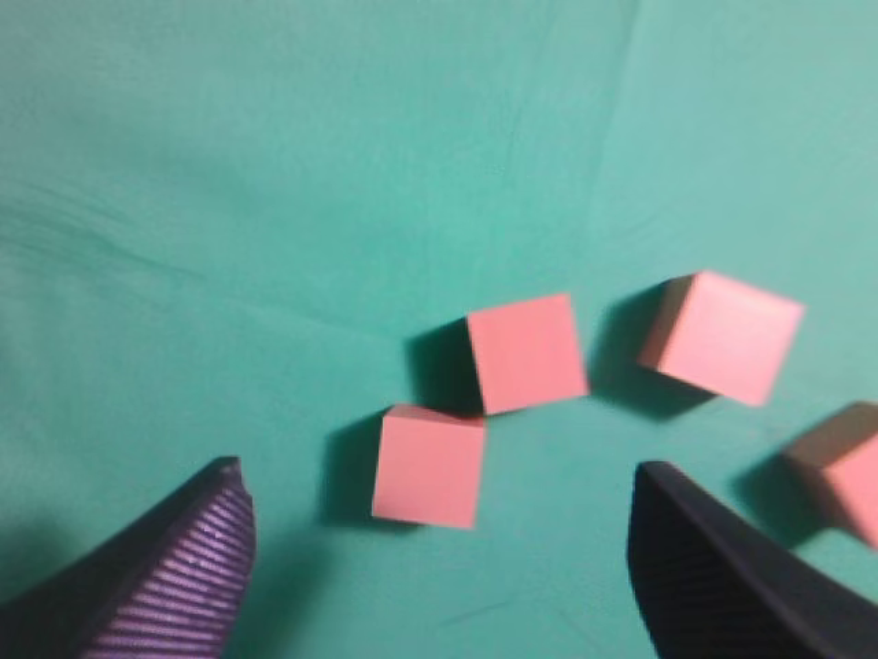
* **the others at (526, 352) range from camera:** 0.199 metres
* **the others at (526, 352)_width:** 0.032 metres
